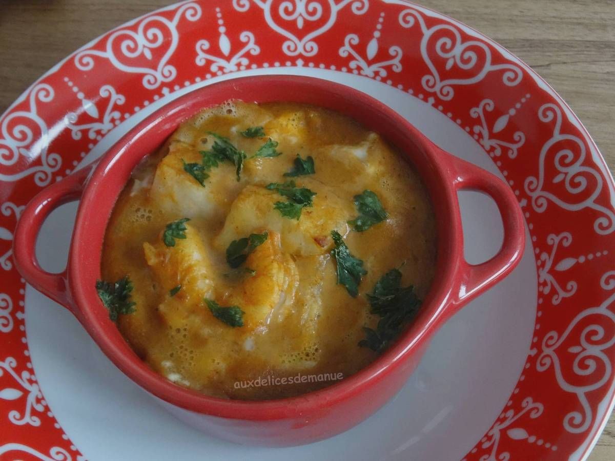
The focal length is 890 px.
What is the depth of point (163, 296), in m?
0.268
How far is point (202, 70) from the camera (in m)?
0.337
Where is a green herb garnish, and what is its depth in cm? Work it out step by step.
Pixel: (389, 310)
Endpoints: (375, 351), (401, 273)
Size in pixels = sqrt((401 - 375)^2 + (351 - 273)^2) = 82 px
True size ≈ 2.4 cm
Depth = focal length * true size / size in pixels = 890 * 2.4 / 82 = 26.0 cm
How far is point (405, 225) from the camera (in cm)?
27.8
